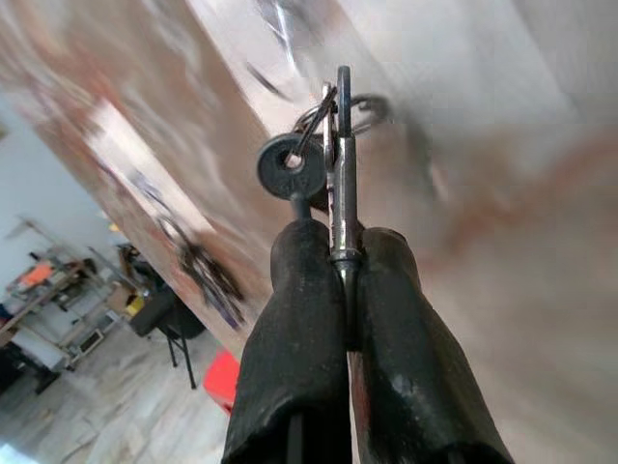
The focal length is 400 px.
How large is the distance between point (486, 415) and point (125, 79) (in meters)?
0.25

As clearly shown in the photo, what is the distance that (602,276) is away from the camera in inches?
4.51

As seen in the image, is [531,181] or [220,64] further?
[220,64]

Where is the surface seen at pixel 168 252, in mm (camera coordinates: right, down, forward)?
(-153, 20, 414)

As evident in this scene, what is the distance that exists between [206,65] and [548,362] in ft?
0.62

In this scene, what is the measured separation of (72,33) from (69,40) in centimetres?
1.2

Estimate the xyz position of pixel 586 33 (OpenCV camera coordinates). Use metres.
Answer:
(0.057, -0.042, 0.081)

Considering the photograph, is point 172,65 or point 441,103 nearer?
point 441,103

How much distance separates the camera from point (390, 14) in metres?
0.10

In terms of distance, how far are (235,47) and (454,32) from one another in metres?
0.09

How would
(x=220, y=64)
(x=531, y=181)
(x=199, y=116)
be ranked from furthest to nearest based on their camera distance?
(x=199, y=116)
(x=220, y=64)
(x=531, y=181)

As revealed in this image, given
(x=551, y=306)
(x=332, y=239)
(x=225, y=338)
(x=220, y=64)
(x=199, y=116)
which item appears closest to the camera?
(x=332, y=239)

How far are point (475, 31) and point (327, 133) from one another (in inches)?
1.69

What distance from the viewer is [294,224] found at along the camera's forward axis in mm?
101

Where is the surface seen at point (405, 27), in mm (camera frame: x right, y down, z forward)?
(25, -55, 103)

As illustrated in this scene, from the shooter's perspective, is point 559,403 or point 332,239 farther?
point 559,403

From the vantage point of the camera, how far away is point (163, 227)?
0.37 meters

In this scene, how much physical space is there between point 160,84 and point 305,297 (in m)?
0.18

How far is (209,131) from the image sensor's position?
205 millimetres

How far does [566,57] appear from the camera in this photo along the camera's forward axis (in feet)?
0.28

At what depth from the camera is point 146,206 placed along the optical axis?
0.36 meters

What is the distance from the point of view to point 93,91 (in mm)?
268

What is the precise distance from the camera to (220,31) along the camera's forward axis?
0.15 meters
